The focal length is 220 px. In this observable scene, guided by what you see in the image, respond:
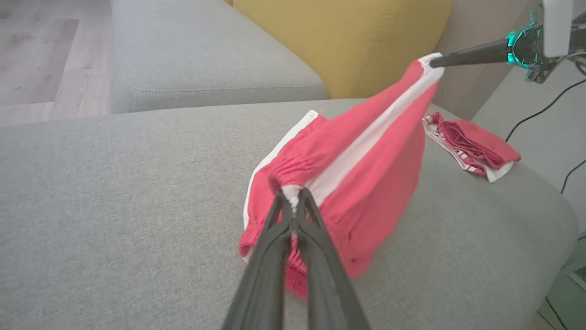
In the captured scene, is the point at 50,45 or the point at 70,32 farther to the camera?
the point at 70,32

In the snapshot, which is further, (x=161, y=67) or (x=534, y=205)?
(x=161, y=67)

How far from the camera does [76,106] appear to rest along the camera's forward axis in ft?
2.81

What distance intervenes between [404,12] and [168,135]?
631mm

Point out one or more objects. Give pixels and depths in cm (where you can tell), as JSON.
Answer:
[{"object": "grey back cushion", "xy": [206, 60], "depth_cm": 54.8}, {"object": "yellow cushion", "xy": [348, 41], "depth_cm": 63.9}, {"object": "waistband", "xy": [293, 190]}, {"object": "garment", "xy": [284, 151]}]

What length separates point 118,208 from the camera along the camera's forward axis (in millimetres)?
213

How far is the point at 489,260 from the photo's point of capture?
28.0 centimetres

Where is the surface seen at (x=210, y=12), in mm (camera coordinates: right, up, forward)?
(-334, 658, 882)

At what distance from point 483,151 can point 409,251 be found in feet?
0.98

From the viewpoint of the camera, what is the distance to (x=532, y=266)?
299 mm

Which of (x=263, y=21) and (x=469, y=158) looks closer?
(x=469, y=158)

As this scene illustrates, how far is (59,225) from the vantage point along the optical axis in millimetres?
190

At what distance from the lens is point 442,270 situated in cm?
25.0

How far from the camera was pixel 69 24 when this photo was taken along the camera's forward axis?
141.8cm

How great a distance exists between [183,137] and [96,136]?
4.25 inches

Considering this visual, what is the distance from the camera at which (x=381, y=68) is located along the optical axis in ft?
2.13

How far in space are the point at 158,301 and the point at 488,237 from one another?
1.325ft

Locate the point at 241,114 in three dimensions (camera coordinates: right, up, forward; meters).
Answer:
(-0.089, 0.104, 0.384)
